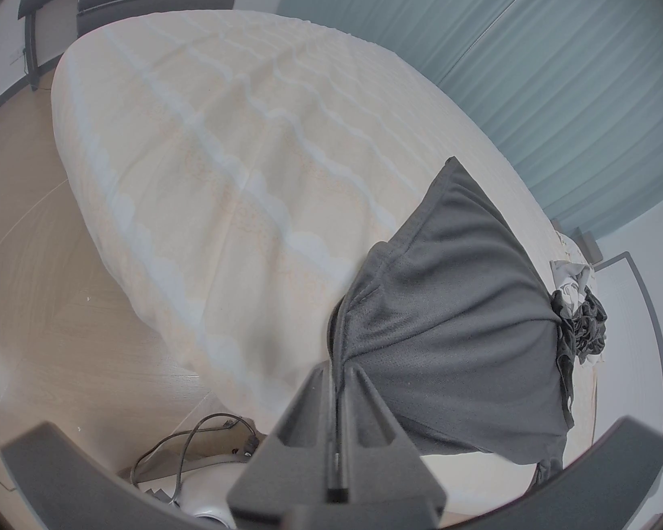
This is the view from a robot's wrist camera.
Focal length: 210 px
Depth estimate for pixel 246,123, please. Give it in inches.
5.5 in
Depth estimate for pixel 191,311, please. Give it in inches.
3.6 in
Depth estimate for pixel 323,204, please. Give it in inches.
5.6 in
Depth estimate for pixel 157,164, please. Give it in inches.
4.0 in
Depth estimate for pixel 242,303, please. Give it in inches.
3.9 in
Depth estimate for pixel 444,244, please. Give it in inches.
6.8 in
